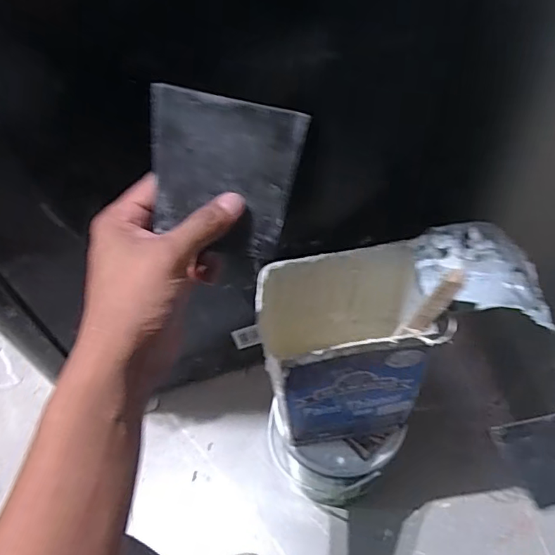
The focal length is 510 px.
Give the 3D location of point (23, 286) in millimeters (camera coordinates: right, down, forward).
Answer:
(-287, 10, 576)

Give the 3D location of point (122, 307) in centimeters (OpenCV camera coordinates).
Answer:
(-8.8, 1.7, 29.0)

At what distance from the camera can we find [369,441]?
631 mm

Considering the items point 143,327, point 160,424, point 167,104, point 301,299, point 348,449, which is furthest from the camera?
point 160,424

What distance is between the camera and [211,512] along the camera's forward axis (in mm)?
796

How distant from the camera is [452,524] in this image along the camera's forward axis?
0.763 m

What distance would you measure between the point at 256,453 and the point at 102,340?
612mm

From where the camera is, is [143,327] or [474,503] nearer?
[143,327]

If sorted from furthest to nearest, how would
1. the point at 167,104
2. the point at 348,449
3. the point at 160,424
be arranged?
the point at 160,424, the point at 348,449, the point at 167,104

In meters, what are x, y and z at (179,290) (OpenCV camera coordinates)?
(-0.058, 0.008, 0.300)

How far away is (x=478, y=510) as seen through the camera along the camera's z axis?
0.770 metres

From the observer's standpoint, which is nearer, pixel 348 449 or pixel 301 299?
pixel 301 299

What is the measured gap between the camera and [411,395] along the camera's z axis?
558 millimetres

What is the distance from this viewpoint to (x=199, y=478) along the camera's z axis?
0.818 metres

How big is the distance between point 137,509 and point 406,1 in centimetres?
81.0

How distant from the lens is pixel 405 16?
0.645 meters

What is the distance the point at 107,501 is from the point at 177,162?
20.4 centimetres

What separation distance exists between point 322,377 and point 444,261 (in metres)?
0.156

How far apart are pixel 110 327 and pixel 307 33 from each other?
501 mm

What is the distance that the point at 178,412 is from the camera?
34.40 inches

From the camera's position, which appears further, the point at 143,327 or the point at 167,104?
the point at 167,104

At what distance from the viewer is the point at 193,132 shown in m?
0.327

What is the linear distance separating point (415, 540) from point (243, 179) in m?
0.658
